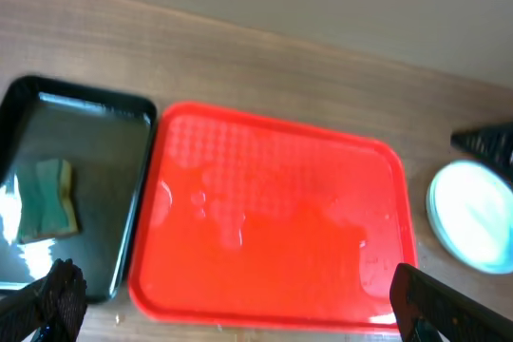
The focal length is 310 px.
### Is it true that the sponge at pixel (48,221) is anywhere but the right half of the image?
Yes

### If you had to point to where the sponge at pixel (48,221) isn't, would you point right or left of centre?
Right

